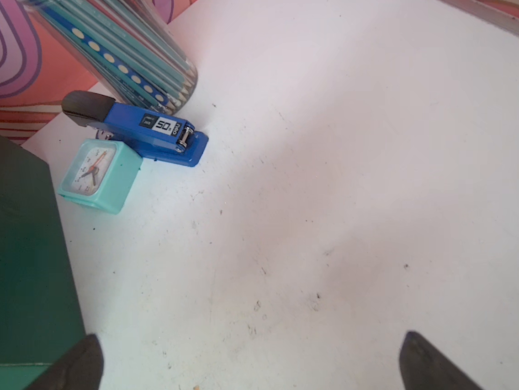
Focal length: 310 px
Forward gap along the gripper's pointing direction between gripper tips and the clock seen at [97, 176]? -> ~192 mm
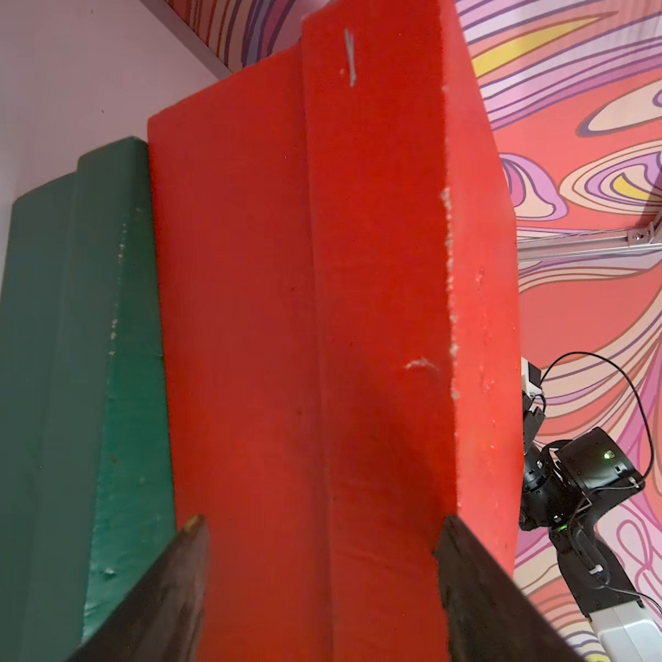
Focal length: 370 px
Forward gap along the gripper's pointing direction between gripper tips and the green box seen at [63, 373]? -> ~67 mm
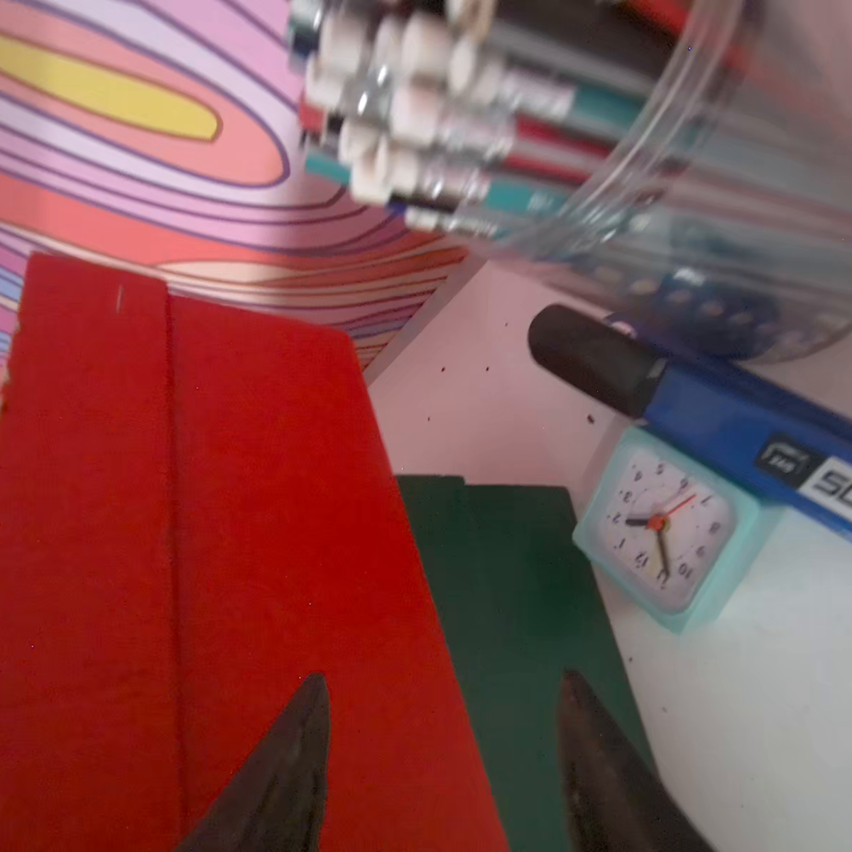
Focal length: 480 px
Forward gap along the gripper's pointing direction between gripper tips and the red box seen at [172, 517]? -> ~52 mm
